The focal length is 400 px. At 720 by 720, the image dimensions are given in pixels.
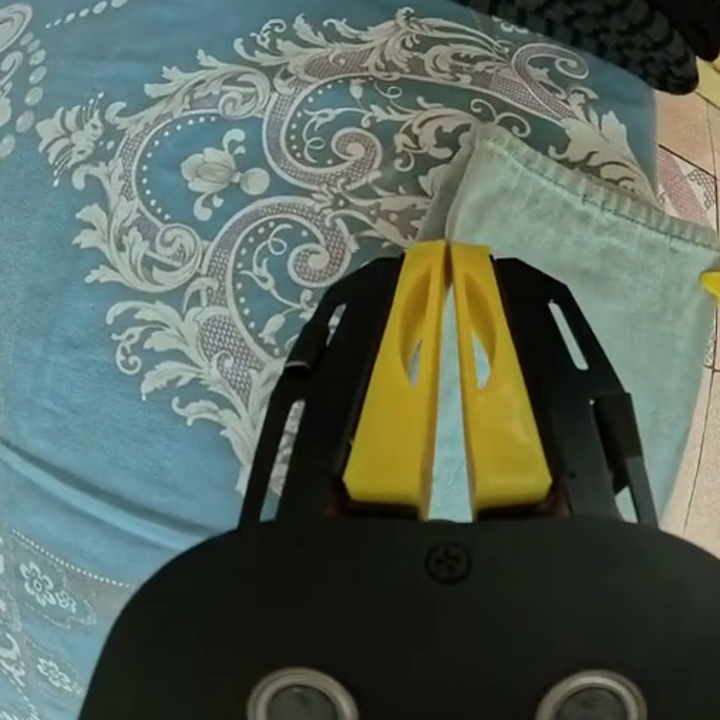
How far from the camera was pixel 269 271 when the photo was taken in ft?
0.683

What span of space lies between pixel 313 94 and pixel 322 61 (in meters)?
0.027

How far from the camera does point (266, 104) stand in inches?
8.07

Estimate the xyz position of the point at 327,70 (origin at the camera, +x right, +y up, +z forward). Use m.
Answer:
(-0.028, 0.175, 0.205)

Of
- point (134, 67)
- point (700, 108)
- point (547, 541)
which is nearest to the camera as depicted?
point (547, 541)

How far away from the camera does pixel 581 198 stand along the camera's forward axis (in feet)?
0.700

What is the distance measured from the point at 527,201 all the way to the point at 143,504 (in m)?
0.287

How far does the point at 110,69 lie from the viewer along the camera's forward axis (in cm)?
20.0

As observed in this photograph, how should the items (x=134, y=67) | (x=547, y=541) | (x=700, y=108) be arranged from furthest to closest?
(x=700, y=108), (x=134, y=67), (x=547, y=541)

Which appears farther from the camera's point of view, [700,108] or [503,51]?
[700,108]

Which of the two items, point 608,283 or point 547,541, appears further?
point 608,283

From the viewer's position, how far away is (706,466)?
0.761 meters

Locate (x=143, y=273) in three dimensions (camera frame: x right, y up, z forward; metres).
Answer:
(-0.122, 0.041, 0.206)

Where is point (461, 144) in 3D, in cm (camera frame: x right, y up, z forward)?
(5.8, 12.8, 20.9)

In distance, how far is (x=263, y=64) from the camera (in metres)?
0.204

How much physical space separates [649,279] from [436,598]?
10.07 inches

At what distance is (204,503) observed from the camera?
0.689 feet

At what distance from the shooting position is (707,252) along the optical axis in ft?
0.684

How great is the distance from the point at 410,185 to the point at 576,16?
0.633 feet

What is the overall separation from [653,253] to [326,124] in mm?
232

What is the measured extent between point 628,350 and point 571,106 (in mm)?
175

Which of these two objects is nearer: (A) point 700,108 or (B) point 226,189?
(B) point 226,189

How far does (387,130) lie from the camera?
20.8cm
